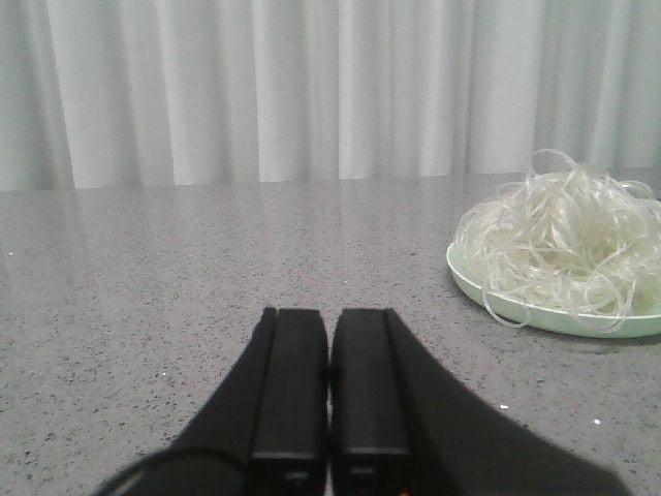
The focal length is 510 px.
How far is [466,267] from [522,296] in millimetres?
64

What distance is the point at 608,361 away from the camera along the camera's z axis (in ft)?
0.986

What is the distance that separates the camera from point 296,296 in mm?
400

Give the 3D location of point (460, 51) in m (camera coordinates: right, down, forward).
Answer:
(0.192, -0.259, 0.758)

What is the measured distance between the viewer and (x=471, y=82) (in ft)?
2.589

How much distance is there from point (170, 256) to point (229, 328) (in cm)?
17.1

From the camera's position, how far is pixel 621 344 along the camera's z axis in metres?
0.317

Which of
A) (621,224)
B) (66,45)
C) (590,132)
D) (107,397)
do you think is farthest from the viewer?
(590,132)

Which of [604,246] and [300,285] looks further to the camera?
[300,285]

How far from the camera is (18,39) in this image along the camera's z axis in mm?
737

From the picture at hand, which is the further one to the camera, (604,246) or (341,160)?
(341,160)

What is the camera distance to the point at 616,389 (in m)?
0.276

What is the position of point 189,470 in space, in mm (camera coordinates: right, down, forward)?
(-18, 30, 63)

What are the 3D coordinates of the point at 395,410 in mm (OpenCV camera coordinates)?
(10, 30, 83)

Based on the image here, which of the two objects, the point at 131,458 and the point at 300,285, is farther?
the point at 300,285

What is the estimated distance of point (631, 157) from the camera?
823 mm

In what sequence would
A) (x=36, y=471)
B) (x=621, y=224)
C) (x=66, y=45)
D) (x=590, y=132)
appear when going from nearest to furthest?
(x=36, y=471) → (x=621, y=224) → (x=66, y=45) → (x=590, y=132)

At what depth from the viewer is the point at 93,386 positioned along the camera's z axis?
29.5 centimetres

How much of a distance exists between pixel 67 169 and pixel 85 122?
9.1 centimetres

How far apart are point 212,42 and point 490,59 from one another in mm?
417

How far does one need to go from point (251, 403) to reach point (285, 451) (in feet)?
0.035

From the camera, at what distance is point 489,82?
2.565 ft

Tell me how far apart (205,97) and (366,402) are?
0.747m
